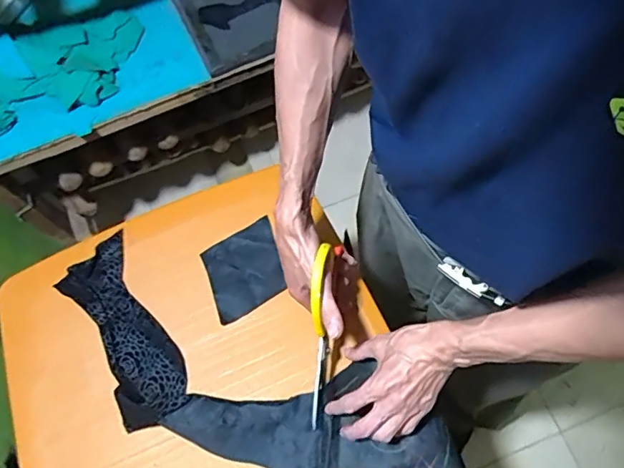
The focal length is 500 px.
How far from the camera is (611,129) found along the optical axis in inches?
9.02

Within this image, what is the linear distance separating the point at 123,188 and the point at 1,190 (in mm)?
399

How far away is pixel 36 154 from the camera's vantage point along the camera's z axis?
954mm

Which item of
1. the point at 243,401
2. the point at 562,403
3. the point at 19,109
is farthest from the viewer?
the point at 562,403

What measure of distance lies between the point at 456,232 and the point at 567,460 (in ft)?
3.69

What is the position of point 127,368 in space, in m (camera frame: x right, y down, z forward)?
(-0.244, 0.178, 0.659)

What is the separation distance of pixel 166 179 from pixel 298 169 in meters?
1.14

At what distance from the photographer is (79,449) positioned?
0.63 m

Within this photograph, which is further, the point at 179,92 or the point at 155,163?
the point at 155,163

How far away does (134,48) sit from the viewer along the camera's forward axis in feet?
3.36

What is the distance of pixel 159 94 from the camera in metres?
0.98

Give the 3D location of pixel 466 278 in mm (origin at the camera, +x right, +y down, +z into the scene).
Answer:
(157, 45, 510)

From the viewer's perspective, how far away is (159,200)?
161.1cm

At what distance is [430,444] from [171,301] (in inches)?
15.10

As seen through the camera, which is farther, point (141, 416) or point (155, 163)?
point (155, 163)

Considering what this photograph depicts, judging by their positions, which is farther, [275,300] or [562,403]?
[562,403]

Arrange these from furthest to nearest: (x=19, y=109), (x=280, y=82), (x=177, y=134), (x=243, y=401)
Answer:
(x=177, y=134) → (x=19, y=109) → (x=243, y=401) → (x=280, y=82)

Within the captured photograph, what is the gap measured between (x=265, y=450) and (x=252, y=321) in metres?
0.16

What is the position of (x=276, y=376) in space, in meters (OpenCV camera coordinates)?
(-0.045, 0.180, 0.630)

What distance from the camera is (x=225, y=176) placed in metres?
1.65

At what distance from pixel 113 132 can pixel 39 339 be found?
1.550 feet

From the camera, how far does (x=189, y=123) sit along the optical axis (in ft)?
3.79

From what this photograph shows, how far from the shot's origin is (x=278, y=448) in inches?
23.76
